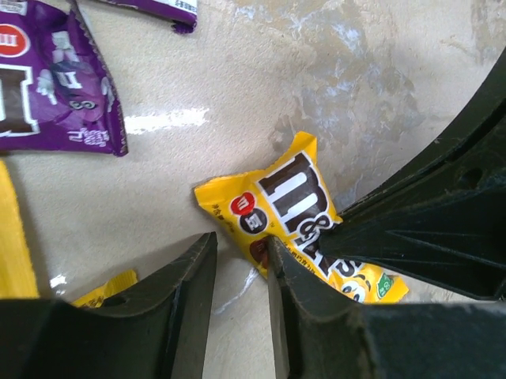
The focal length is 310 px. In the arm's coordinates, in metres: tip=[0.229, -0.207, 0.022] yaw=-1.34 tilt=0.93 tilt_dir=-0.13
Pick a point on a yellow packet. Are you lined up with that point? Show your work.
Yellow packet: at (281, 200)
Where the gripper would land if lowered straight down: (241, 242)
Gap right in the picture ≈ 0.014 m
Gap up in the picture ≈ 0.020 m
Picture right, in the arm's axes = (cos(yaw), sin(yaw)) = (cos(-1.34), sin(-1.34)) = (0.229, -0.973)
Picture up, in the arm's axes = (-sin(yaw), cos(yaw)) = (0.973, 0.229)
Move = gap right × picture right + gap up × picture up = 0.014 × (0.229, -0.973) + 0.020 × (0.973, 0.229) = (0.023, -0.009) m
New position = tip + move = (0.229, -0.207) + (0.023, -0.009) = (0.252, -0.216) m
Length of the move = √(0.023² + (-0.009)²) = 0.025 m
Lined up (within 0.02 m)? 0.025 ≥ 0.02, so no
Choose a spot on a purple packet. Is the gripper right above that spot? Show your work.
Purple packet: at (58, 96)
Where the gripper would land if lowered straight down: (241, 242)
Gap right in the picture ≈ -0.074 m
Gap up in the picture ≈ 0.057 m
Picture right, in the arm's axes = (cos(yaw), sin(yaw)) = (cos(-1.34), sin(-1.34)) = (0.229, -0.973)
Picture up, in the arm's axes = (-sin(yaw), cos(yaw)) = (0.973, 0.229)
Move = gap right × picture right + gap up × picture up = -0.074 × (0.229, -0.973) + 0.057 × (0.973, 0.229) = (0.039, 0.085) m
New position = tip + move = (0.229, -0.207) + (0.039, 0.085) = (0.268, -0.122) m
Length of the move = √(0.039² + 0.085²) = 0.094 m
Lined up (within 0.02 m)? 0.094 ≥ 0.02, so no
